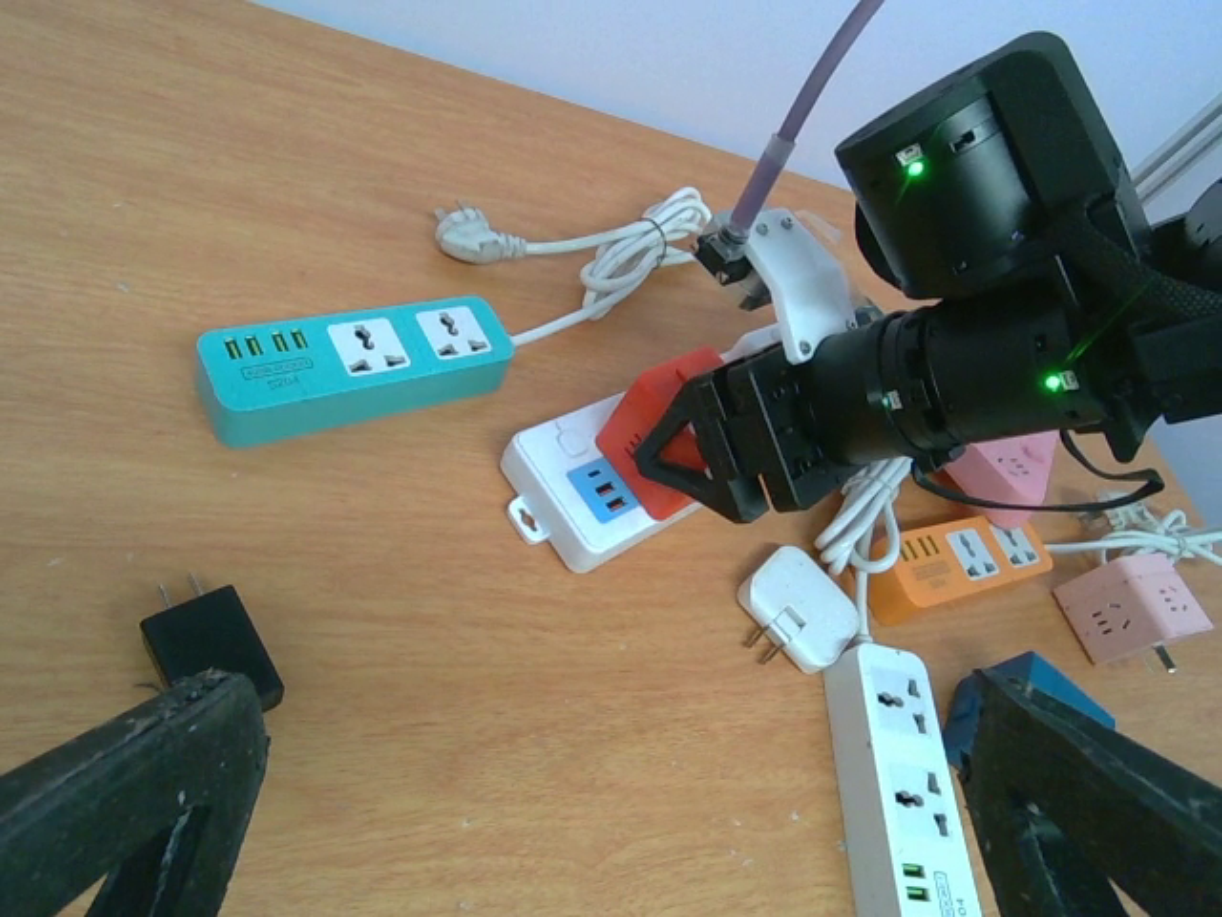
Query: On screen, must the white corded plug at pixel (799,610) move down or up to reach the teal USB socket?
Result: up
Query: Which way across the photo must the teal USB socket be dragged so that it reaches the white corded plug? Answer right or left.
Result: right
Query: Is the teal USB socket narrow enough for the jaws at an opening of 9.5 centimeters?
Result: yep
